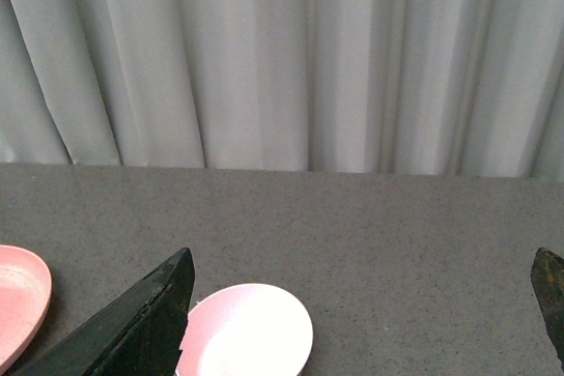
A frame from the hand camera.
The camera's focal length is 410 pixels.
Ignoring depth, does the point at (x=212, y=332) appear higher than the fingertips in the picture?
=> No.
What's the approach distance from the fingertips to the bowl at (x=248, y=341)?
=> It's 19.1cm.
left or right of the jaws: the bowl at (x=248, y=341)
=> left
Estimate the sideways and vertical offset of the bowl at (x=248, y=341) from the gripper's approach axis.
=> The gripper should go 8.1cm to the left and 28.8cm down.
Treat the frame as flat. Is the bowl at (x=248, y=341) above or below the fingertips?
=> In the frame, the bowl at (x=248, y=341) is below the fingertips.
